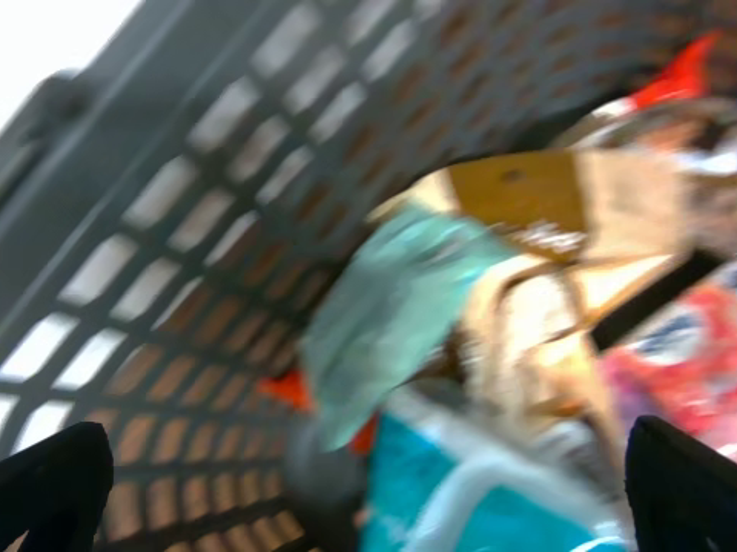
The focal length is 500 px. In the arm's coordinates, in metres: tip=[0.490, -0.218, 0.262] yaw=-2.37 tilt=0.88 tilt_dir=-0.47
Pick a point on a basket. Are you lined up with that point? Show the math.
Basket: at (99, 296)
Going straight down, the gripper lands at: (451, 459)
Error right in the picture ≈ -0.112 m
Error up in the picture ≈ 0.054 m
Picture right, in the arm's axes = (cos(yaw), sin(yaw)) = (cos(-2.37), sin(-2.37)) = (-0.717, -0.697)
Picture up, in the arm's axes = (-sin(yaw), cos(yaw)) = (0.697, -0.717)
Move = error right * picture right + error up * picture up = -0.112 * (-0.717, -0.697) + 0.054 * (0.697, -0.717) = (0.118, 0.039) m
Goal = tip + move = (0.490, -0.218) + (0.118, 0.039) = (0.608, -0.179) m
Distance to move = sqrt(0.118^2 + 0.039^2) = 0.124 m
Lined up (within 0.02 m)? 0.124 >= 0.02, so no
